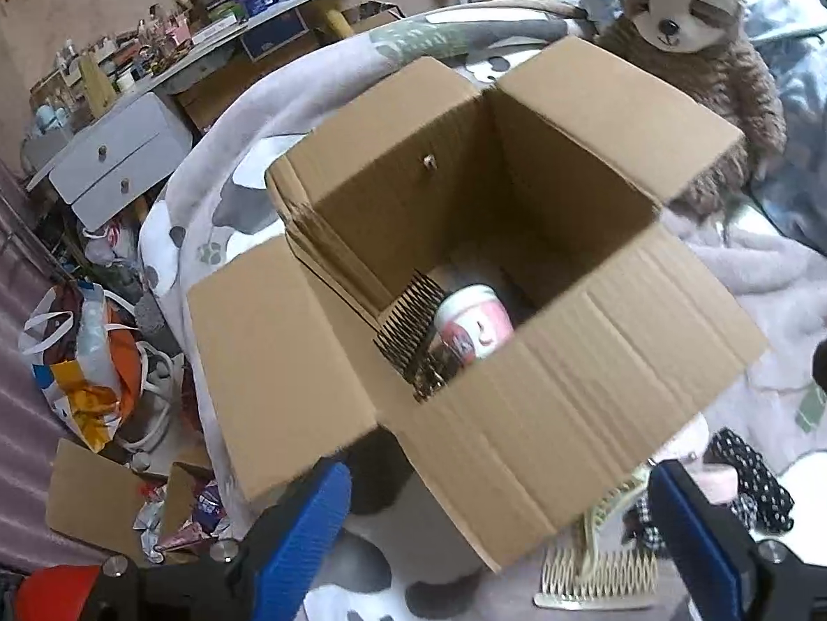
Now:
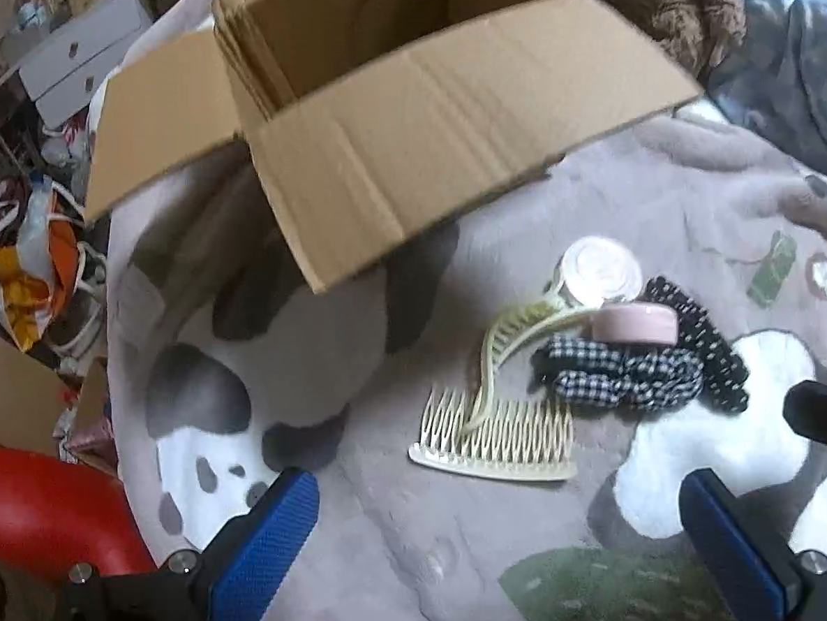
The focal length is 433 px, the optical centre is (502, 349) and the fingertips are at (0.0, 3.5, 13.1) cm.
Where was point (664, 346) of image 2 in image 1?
[728, 502]
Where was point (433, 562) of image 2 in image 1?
out of view
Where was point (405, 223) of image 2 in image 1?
[553, 521]
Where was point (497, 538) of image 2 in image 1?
out of view
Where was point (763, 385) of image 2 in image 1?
[806, 504]
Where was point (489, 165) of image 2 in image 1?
[611, 468]
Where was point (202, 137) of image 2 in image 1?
[344, 426]
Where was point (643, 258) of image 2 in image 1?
[709, 413]
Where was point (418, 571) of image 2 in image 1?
out of view
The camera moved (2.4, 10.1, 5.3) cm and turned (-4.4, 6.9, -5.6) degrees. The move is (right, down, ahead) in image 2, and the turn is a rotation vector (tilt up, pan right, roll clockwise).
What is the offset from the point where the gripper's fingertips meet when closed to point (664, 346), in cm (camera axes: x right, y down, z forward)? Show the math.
Same point in image 1: (728, 502)
Lens distortion: too large to triangulate
Estimated depth ≈ 23.7 cm
Right of the camera ≈ 9.3 cm
Down from the camera ≈ -0.2 cm
Offset = (right, down, depth) − fingertips = (9.3, -0.2, 23.7) − (0.0, 3.5, 13.1) = (9.3, -3.7, 10.6) cm
Between the fingers? no
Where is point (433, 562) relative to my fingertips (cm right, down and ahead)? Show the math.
Same point in image 1: out of view, so can't triangulate
Estimated depth ≈ 21.3 cm
Right of the camera ≈ -3.7 cm
Down from the camera ≈ 11.6 cm
Offset = (right, down, depth) − fingertips = (-3.7, 11.6, 21.3) − (0.0, 3.5, 13.1) = (-3.7, 8.1, 8.2) cm
Between the fingers? no
